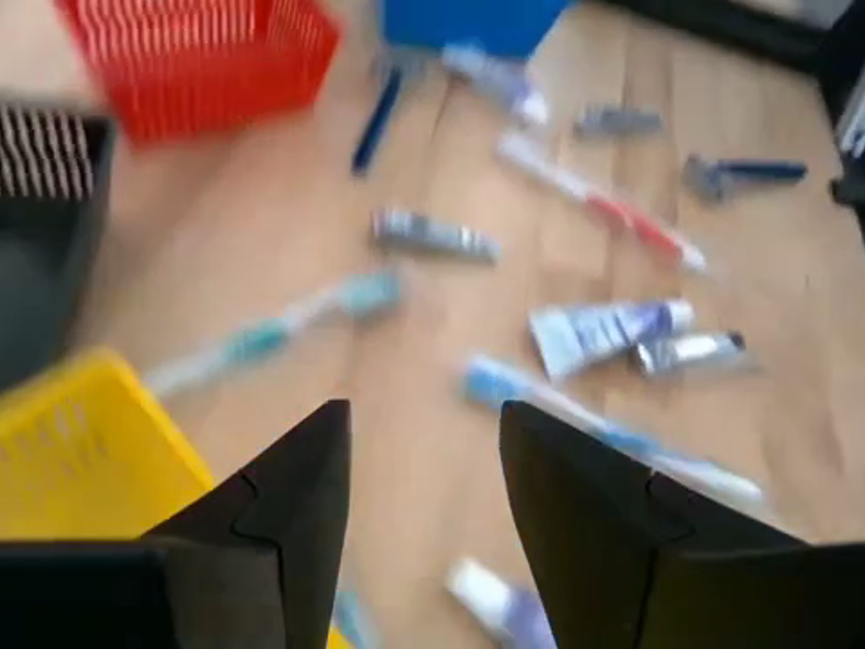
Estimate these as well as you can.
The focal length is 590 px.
Query: Can you tell whether the white cap seen at (482,592) is broader than 0.3 in? Reply YES or NO.
Result: YES
Query: Would you say the yellow basket seen at (72,466) or the toothbrush seen at (498,384) is farther from the camera?
Result: the toothbrush
